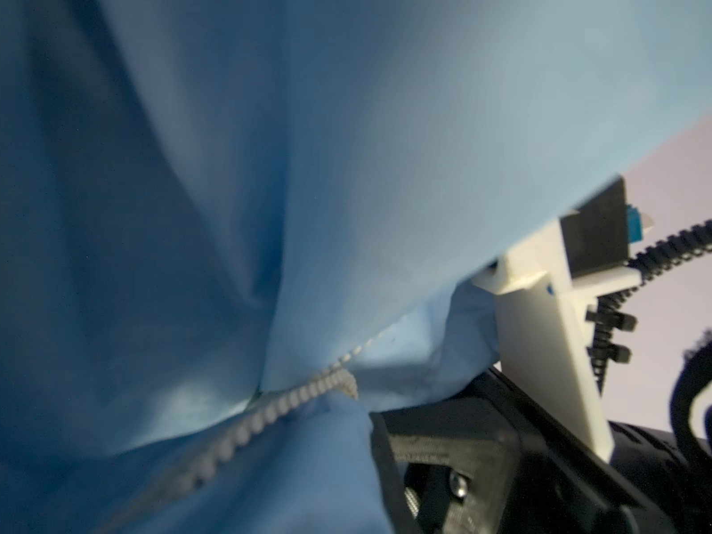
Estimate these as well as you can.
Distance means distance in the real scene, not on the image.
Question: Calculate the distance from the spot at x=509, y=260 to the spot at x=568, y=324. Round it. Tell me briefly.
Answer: Looks like 3 cm.

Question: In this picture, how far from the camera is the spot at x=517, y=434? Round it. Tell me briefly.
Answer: Approximately 9 cm.

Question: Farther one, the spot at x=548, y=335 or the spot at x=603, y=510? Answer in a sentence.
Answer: It's the spot at x=548, y=335.

